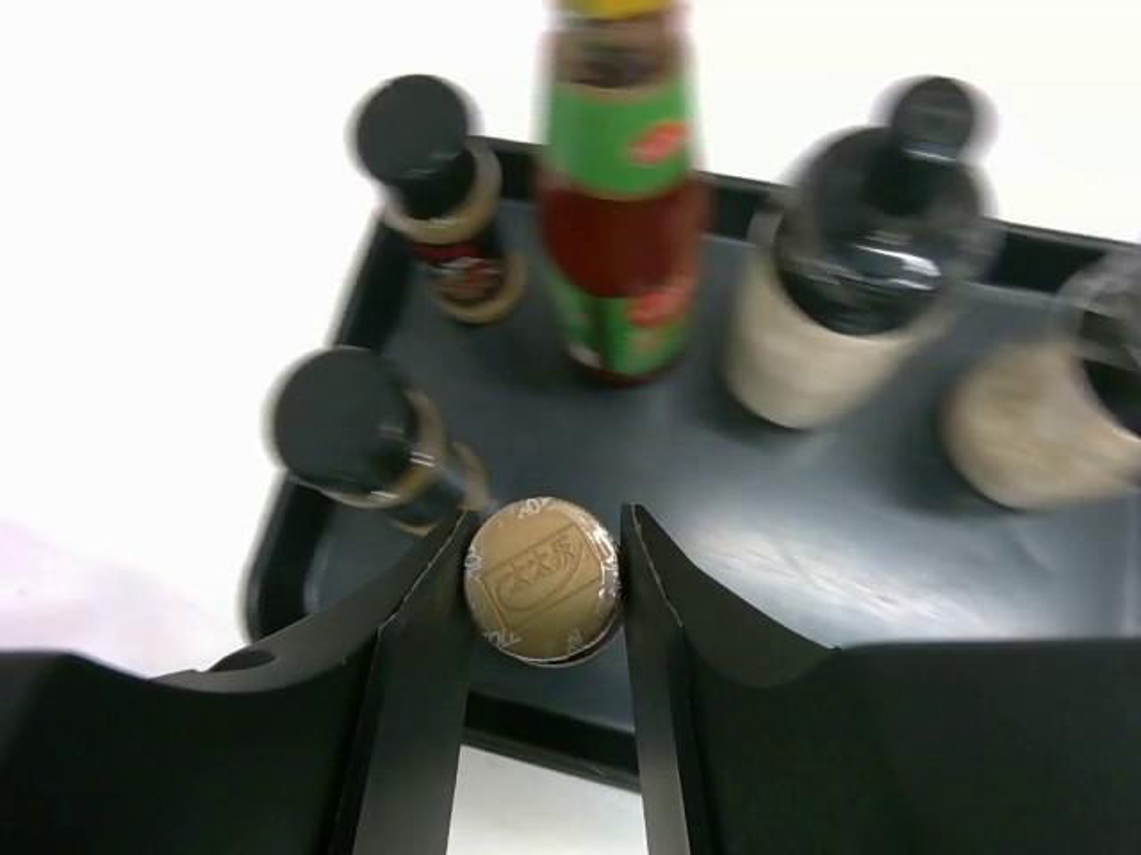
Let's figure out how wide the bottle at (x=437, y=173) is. 4.3 cm
